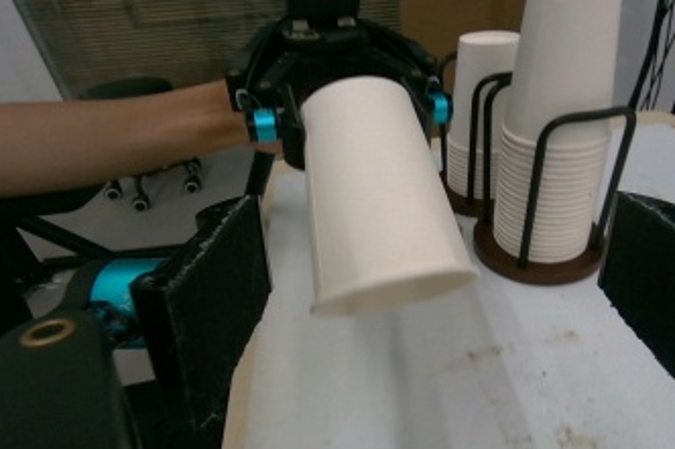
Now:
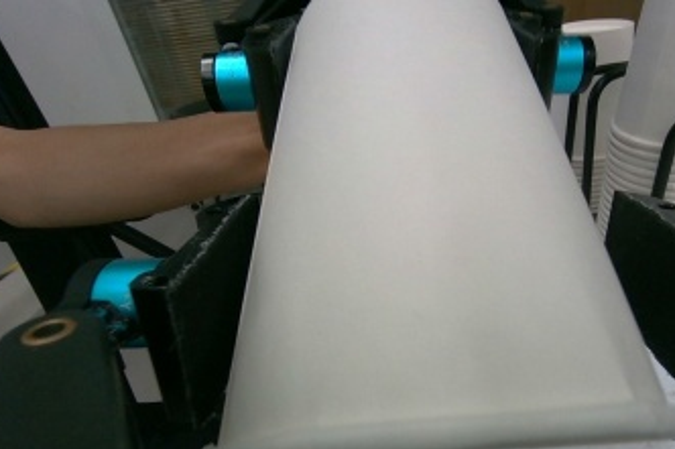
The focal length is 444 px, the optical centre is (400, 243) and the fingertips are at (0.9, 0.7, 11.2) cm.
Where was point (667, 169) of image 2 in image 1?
[540, 164]
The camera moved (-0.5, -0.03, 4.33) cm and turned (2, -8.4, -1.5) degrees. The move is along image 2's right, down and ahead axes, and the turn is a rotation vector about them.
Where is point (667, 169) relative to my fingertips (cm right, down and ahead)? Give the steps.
In image 1: (540, 164)
Lens distortion: small
With the camera's turn undone = (540, 164) rotated by (-2, 8.4, 1.5) degrees = (617, 180)
Parallax in x = 617 - 667 = -50 px
Pixels from centre = 617 - 400 = 217 px
Depth = (focal length × move right - pixels from centre × move ahead) / parallax = (444 × (-0.5) - 217 × 4.33) / (-50) = (-222 - 939.61) / (-50) = -1161.61 / (-50) = 23.2 cm
Right of the camera ≈ 14.1 cm
Down from the camera ≈ -3.9 cm
From the fingertips = (right, down, depth) - fingertips = (14.1, -3.9, 23.2) - (0.9, 0.7, 11.2) = (13.2, -4.6, 12.0) cm
Between the fingers? no
